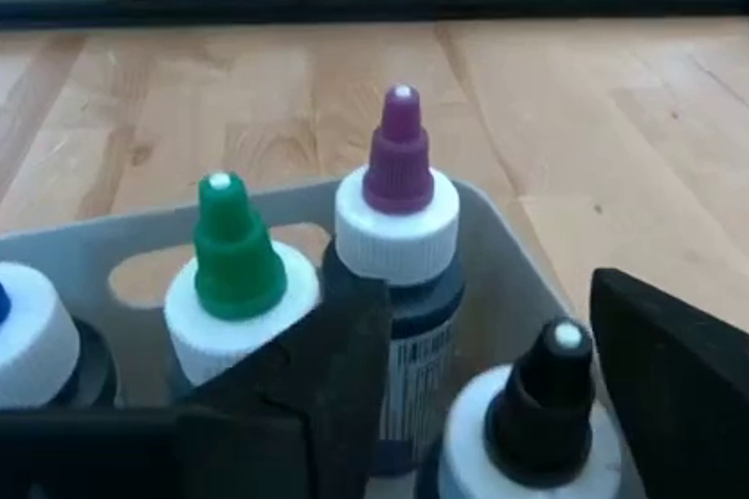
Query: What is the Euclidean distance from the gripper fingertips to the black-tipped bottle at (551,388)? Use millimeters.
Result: 31
